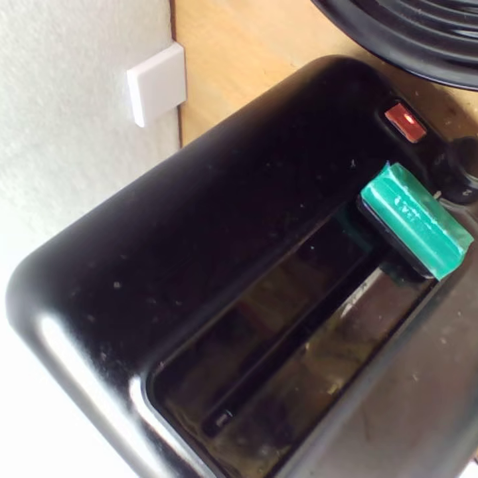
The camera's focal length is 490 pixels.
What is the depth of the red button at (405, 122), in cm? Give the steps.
True size ≈ 2.3 cm
Endpoints: (391, 107), (421, 138)
Size in the image = √((421 − 391)² + (138 − 107)²) = 43 px
Distance = focal length × true size ÷ size in the image = 490 × 2.3 ÷ 43 = 26.2 cm
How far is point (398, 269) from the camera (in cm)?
23.1
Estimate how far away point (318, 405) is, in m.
0.195
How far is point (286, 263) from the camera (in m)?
0.213
